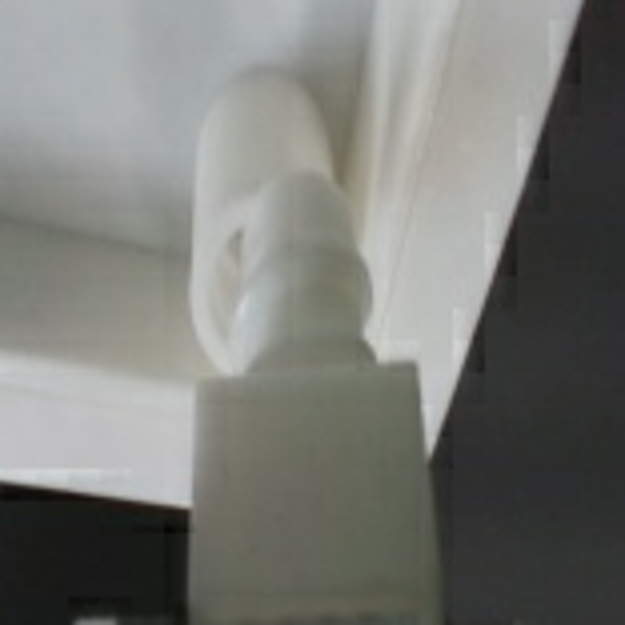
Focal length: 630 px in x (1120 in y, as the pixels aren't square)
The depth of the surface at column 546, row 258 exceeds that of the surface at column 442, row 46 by 0.062m.
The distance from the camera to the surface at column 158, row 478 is 0.152m.
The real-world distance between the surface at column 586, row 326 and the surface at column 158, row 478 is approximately 0.122m.
